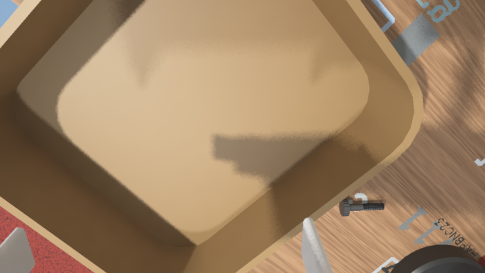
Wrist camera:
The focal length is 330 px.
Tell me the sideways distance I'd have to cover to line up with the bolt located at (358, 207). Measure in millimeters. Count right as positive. 131
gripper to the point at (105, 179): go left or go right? left
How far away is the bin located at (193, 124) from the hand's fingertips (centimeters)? 12.8
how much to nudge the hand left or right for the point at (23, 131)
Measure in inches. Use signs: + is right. -5.0
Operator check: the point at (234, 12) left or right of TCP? right
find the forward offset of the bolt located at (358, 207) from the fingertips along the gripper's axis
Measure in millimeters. 119
